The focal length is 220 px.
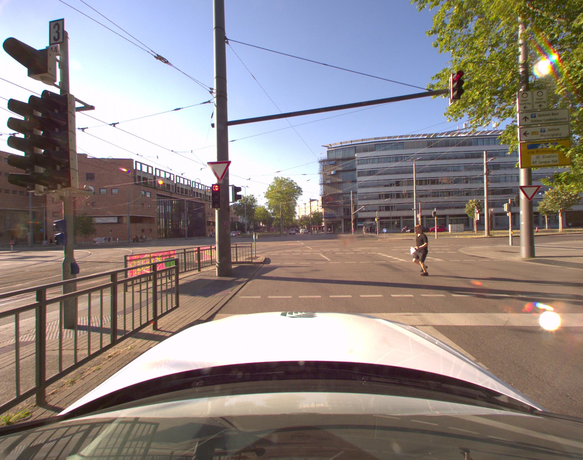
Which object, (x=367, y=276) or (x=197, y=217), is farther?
(x=197, y=217)

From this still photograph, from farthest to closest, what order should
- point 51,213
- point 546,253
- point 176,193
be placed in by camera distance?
point 176,193, point 51,213, point 546,253

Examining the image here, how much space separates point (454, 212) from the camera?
57.2m

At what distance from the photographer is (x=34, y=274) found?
957 cm

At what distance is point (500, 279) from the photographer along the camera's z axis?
6.34 meters

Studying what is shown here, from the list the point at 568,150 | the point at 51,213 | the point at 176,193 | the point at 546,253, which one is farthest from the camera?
the point at 176,193

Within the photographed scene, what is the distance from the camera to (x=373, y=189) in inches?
2333

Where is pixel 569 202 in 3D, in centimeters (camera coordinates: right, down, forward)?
(3250, -312, 2587)

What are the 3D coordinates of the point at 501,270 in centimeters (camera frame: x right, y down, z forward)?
(718, 146, 761)

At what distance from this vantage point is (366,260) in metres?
10.6

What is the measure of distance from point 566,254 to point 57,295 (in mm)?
19942

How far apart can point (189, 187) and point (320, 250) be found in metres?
72.9

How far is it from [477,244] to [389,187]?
4363 centimetres

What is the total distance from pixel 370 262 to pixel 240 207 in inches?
2624

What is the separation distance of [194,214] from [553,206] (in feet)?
262

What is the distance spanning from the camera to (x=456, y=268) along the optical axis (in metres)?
8.10

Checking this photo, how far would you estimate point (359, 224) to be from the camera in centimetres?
6225

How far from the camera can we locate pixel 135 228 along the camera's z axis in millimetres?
54095

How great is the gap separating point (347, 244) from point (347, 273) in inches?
546

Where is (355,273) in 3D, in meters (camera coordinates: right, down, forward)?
(2.08, 1.52, 7.55)

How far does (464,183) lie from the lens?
57069 millimetres

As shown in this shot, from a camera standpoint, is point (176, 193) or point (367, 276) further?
point (176, 193)

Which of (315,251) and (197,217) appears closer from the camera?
(315,251)
